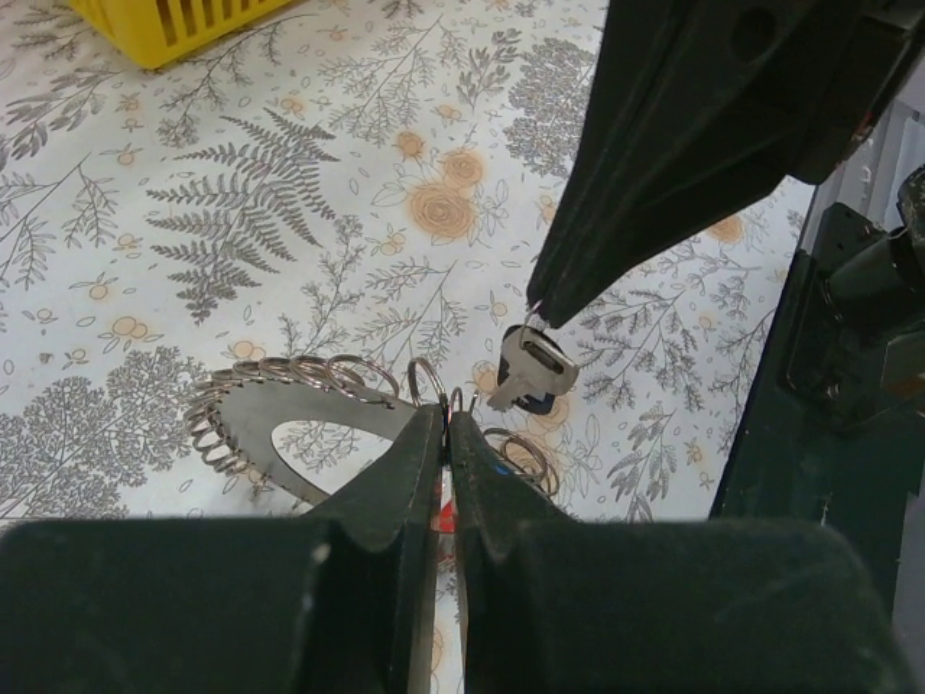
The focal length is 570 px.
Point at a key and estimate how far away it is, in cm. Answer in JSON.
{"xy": [531, 362], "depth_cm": 17.2}
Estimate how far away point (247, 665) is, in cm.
3.0
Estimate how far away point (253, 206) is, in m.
0.34
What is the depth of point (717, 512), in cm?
33.0
